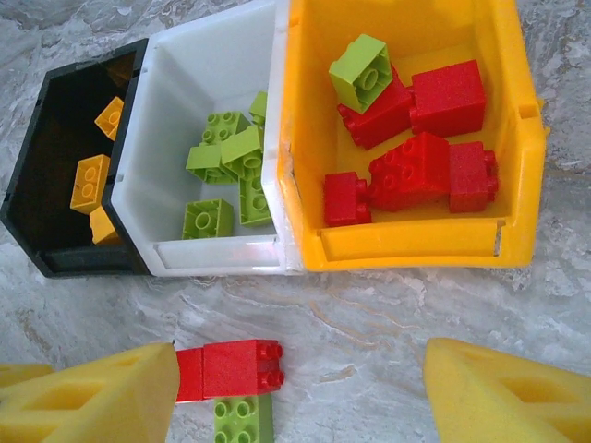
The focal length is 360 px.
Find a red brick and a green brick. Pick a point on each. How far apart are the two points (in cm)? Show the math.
Red brick: at (231, 367), depth ≈ 21.9 cm
Green brick: at (242, 420), depth ≈ 21.8 cm
Offset across the image ≈ 3.3 cm
Depth offset = 21.9 - 21.8 = 0.1 cm
Straight-line distance = √(offset across the image² + depth offset²) = √(3.3² + 0.1²) = 3.3 cm
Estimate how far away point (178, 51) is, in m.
0.280
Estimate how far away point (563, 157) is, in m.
0.214
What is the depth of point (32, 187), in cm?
29.8
